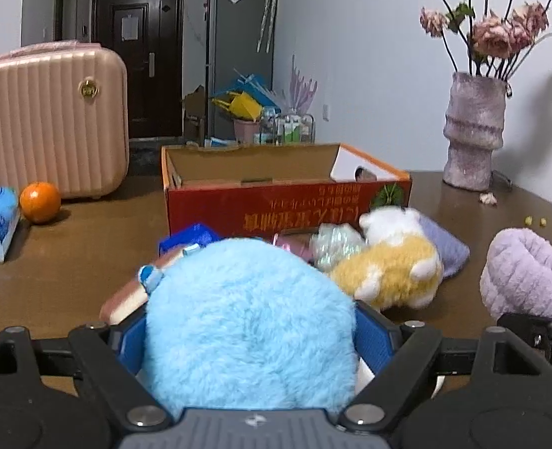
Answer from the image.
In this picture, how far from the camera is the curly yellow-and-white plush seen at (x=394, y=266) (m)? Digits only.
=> 0.298
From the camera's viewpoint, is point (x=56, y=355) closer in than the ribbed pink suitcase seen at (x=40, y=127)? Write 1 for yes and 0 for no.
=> 1
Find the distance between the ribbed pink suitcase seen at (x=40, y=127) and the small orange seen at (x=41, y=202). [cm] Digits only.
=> 12.0
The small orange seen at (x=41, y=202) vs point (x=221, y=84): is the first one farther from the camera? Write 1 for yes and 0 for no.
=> 0
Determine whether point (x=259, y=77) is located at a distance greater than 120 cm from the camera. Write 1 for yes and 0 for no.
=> 1
